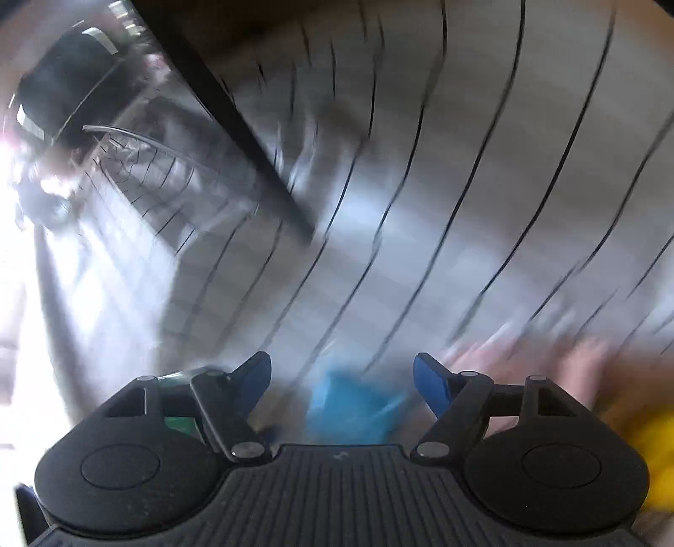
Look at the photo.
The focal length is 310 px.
The blurred blue packet at (x=349, y=410) is at a depth of 207 mm.
Straight-line distance, the spot at (x=475, y=134) to the blurred blue packet at (x=349, y=410): 203 mm.
Measured from the camera, the closer of the spot at (x=97, y=252) and the spot at (x=554, y=318) is the spot at (x=554, y=318).
The range from the camera to the spot at (x=475, y=134) is 170 mm.
Measured from the camera, the spot at (x=314, y=276) is 290 mm away.
The spot at (x=346, y=54) appears at a camera distance of 199 mm.
Between the spot at (x=178, y=504) and the spot at (x=414, y=335), the one lying at greater depth is the spot at (x=414, y=335).
